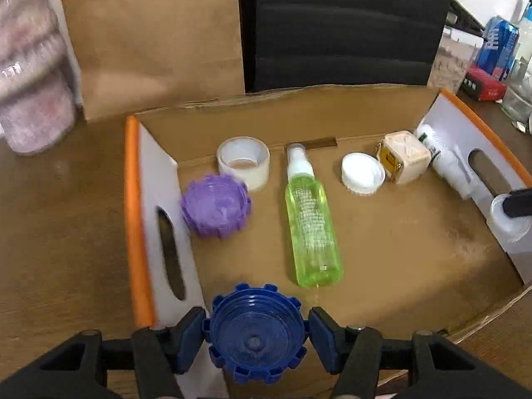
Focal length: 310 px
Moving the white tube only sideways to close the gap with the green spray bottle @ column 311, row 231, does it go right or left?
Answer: left
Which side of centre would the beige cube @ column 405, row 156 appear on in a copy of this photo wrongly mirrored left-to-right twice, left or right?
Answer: right
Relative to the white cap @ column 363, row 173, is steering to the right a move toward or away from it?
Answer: toward
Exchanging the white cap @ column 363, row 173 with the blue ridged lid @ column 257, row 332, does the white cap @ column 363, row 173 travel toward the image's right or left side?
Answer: left
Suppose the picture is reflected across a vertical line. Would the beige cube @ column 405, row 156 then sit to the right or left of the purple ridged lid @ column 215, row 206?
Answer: left
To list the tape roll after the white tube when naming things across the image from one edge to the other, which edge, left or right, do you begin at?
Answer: right
